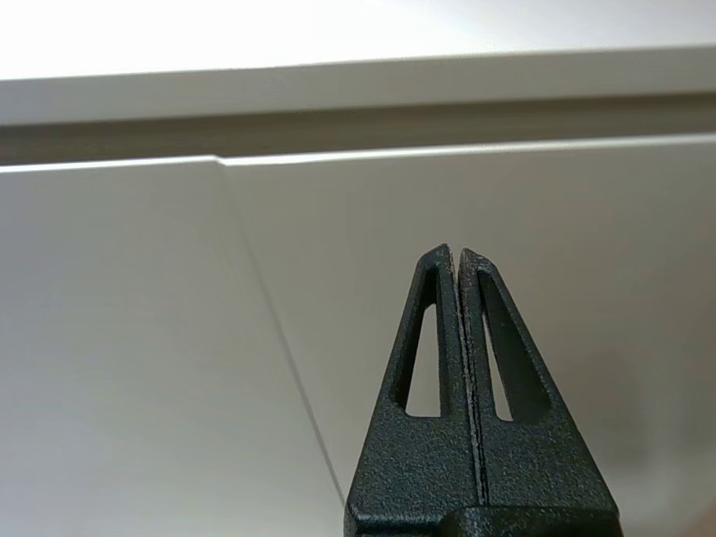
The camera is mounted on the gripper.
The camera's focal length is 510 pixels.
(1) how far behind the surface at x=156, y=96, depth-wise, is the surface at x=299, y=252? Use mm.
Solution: 58 mm
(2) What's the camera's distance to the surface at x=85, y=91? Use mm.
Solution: 266 mm
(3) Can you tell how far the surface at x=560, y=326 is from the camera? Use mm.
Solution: 356 mm
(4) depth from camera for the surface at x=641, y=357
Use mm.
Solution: 378 mm
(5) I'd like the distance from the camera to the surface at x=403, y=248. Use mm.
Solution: 314 mm
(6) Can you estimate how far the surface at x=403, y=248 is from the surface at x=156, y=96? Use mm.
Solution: 154 mm
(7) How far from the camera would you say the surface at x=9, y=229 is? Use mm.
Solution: 320 mm
